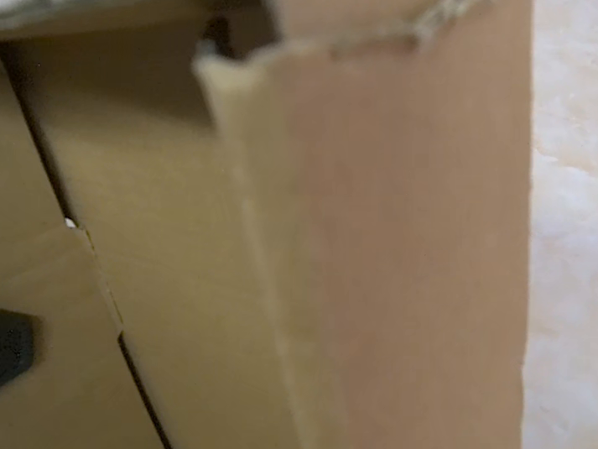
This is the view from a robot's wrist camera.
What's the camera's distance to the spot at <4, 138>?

about 17.5 centimetres

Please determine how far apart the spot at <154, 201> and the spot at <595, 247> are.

about 28.4 centimetres

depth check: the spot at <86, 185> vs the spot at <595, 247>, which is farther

the spot at <595, 247>

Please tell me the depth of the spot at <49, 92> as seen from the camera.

about 17.2 centimetres

